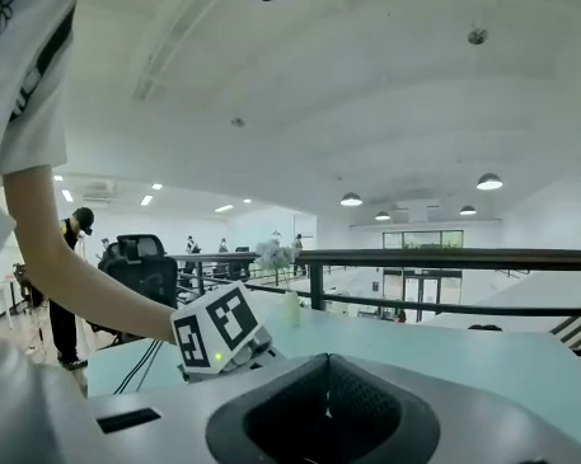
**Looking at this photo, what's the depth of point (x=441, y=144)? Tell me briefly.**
Seen from the camera, point (x=441, y=144) lies at a depth of 3.247m.

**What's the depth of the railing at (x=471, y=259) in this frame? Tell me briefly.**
The estimated depth of the railing at (x=471, y=259) from the camera is 0.487m.

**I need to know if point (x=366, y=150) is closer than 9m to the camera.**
yes

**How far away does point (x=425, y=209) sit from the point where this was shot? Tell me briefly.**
The camera sees point (x=425, y=209) at a depth of 5.128m.

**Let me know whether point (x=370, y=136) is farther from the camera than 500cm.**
no

